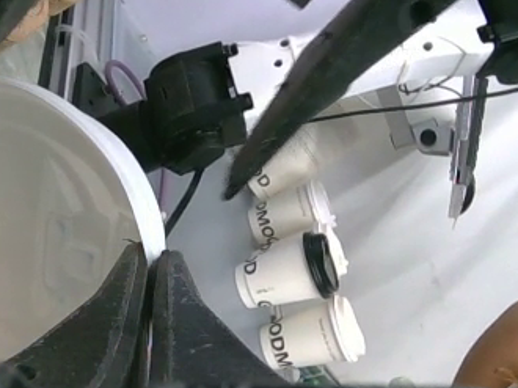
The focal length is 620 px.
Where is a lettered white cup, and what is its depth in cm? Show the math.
Location: (321, 335)
Opposite edges: (301, 310), (320, 365)
Size in the image = sqrt((320 - 301)^2 + (365 - 310)^2) = 58 px
Real size ≈ 7.6 cm
Depth = focal length * real size / size in the image = 620 * 7.6 / 58 = 81.2 cm
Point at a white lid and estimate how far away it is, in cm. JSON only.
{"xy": [7, 200], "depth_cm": 16.7}
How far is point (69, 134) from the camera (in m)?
0.153
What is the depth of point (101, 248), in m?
0.160
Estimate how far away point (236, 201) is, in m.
0.947
